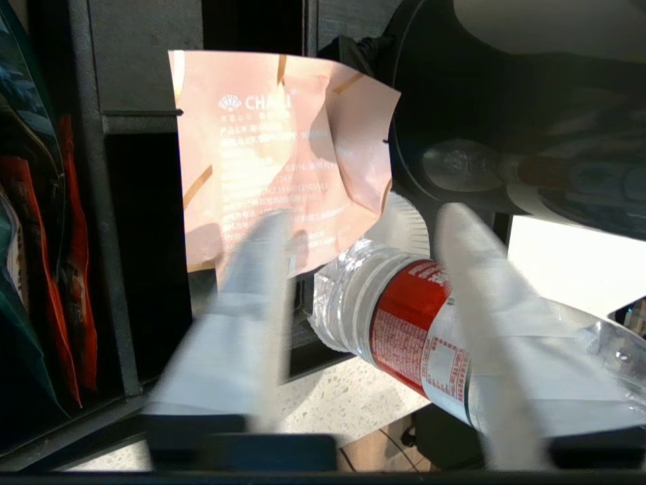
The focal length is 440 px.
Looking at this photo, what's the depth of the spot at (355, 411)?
Approx. 34.0 cm

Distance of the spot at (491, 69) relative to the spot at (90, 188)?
Approx. 17.9 cm

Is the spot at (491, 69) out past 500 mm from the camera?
No

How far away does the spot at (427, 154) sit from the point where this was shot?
Approx. 25.0 cm

